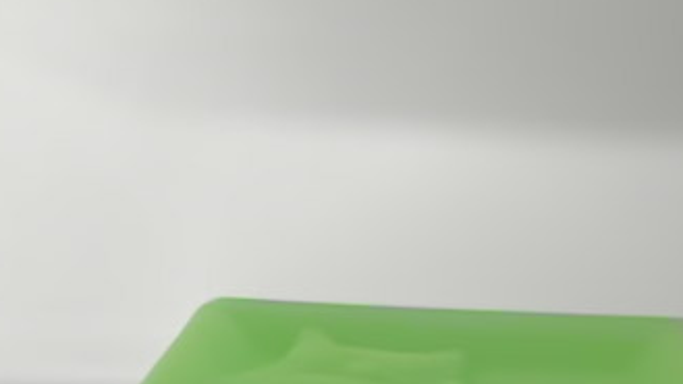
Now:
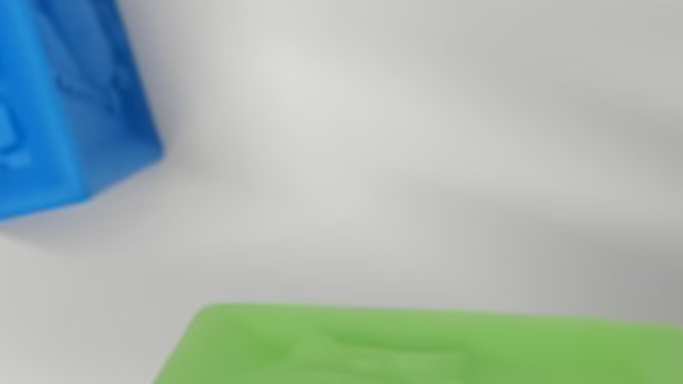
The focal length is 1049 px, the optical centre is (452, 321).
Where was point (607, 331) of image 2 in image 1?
moved
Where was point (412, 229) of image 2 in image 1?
out of view
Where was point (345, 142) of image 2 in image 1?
out of view
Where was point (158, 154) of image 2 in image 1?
out of view
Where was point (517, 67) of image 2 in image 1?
out of view
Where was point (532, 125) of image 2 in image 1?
out of view
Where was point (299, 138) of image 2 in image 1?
out of view
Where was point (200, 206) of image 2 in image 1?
out of view
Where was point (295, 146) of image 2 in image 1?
out of view
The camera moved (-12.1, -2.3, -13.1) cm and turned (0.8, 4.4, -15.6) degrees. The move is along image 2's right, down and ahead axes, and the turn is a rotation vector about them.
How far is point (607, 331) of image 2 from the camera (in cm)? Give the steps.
In image 1: it moved, so can't triangulate
Depth ≈ 10.4 cm
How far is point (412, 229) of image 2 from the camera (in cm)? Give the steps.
In image 1: out of view, so can't triangulate
Depth ≈ 23.0 cm
